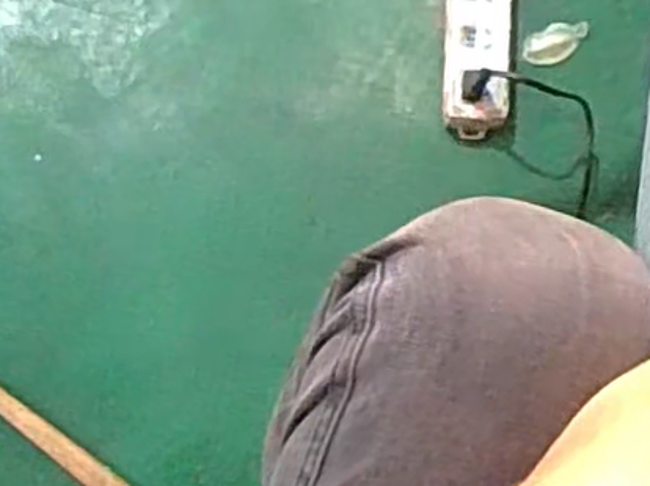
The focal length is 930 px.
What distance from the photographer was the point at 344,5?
866mm

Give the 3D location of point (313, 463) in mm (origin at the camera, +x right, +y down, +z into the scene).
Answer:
(-5, 94, 390)

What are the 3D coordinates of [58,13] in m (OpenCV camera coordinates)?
(-0.245, -0.210, 0.857)

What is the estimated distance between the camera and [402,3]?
0.866m

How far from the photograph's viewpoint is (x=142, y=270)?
0.845 m

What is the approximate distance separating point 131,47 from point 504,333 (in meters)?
0.604

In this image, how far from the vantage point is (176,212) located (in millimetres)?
852

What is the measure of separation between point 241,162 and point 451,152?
186 mm

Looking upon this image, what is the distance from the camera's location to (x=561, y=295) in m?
0.355

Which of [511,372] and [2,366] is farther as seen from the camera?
[2,366]

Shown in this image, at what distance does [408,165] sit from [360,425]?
0.493m

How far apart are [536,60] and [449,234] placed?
495 millimetres

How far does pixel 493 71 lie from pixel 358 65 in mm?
117

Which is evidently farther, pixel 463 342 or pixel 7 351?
pixel 7 351

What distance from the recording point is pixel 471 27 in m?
0.834

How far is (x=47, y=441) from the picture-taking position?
0.752m

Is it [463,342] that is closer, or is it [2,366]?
[463,342]

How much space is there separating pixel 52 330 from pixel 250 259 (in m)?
0.192

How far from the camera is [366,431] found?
1.207 ft

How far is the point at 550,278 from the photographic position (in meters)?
0.359

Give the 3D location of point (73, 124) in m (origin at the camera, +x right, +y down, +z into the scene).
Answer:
(-0.231, -0.108, 0.845)
